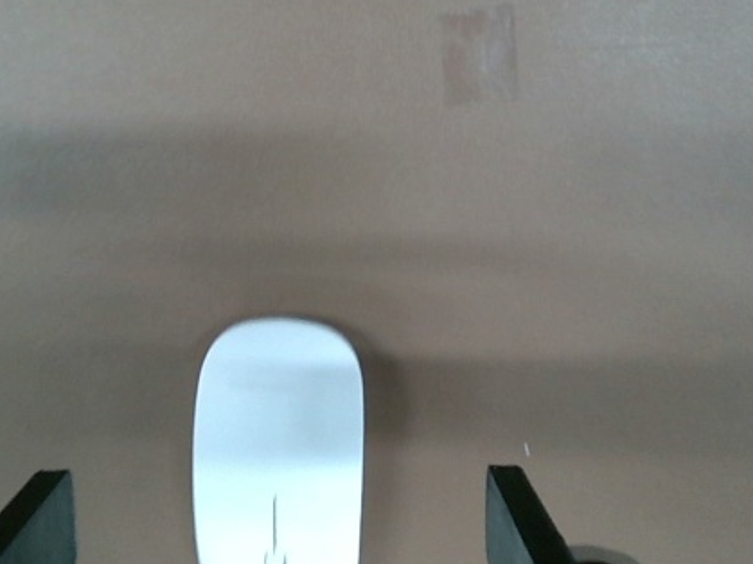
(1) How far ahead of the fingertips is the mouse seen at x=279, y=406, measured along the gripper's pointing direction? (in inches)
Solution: Only counting the approach direction, the mouse seen at x=279, y=406 is forward of the fingertip plane by 3.0 inches.
